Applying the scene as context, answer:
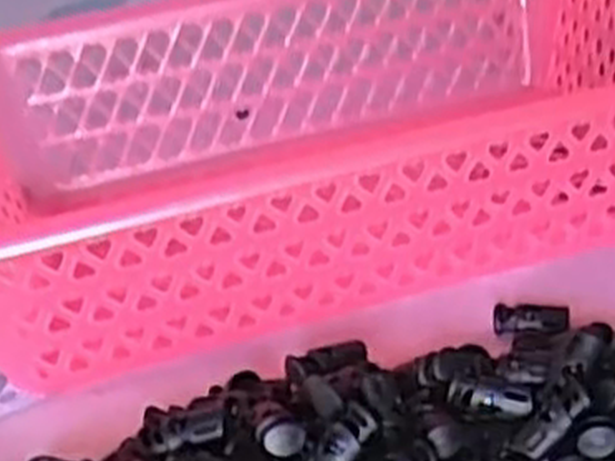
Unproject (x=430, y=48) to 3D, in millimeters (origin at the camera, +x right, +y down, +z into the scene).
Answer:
(59, -87, 531)

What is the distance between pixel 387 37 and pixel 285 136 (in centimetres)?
6.7

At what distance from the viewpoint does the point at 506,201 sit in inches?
14.99

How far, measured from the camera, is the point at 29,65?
20.17 inches

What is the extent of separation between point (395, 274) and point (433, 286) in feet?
0.057

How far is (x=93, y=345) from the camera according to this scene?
38.3cm

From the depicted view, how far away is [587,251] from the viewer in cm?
40.6

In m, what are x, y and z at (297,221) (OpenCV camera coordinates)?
(-0.003, -0.003, 0.368)

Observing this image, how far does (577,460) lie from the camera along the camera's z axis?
31.9 centimetres

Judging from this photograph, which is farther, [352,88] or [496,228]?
[352,88]

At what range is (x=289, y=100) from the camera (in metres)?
0.528

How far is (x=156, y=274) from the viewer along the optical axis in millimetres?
371

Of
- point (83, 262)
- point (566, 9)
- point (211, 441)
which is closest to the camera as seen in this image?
point (211, 441)

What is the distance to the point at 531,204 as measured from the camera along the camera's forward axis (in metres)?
0.383

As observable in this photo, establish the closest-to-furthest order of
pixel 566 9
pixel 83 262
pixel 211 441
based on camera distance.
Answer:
pixel 211 441 → pixel 83 262 → pixel 566 9

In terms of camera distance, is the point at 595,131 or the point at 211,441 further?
the point at 595,131

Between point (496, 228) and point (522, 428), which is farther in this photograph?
point (496, 228)

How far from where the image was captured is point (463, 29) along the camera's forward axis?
1.743ft

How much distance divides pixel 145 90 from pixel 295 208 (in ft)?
0.595

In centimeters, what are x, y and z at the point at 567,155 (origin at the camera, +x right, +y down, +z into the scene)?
(8.9, -2.6, 37.2)

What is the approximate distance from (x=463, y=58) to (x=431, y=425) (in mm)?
246

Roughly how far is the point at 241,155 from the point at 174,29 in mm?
64

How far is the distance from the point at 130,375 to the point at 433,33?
0.232m
